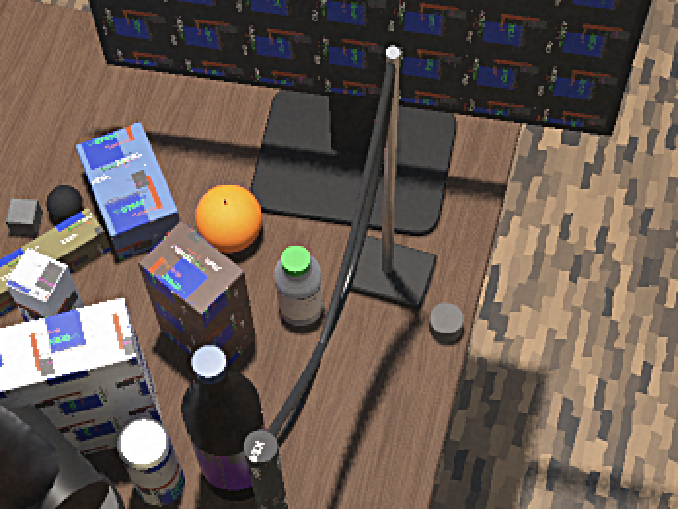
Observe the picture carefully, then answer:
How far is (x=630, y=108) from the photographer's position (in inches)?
108.13

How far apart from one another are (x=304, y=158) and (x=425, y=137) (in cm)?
14.2

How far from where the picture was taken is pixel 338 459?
5.059 ft

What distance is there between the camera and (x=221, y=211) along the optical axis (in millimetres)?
1598

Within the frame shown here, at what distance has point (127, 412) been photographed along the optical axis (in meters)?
1.47

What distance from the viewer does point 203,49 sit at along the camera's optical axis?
153.9cm

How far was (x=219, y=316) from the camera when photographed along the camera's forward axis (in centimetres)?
147.4

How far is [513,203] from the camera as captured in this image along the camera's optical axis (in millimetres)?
2664

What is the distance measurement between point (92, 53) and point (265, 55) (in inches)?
13.30

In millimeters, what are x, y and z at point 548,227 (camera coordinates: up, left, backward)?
(48, -374, -2641)

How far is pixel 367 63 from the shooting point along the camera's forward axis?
1.51 meters

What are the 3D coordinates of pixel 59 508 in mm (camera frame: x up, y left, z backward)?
(-232, 256, -1308)
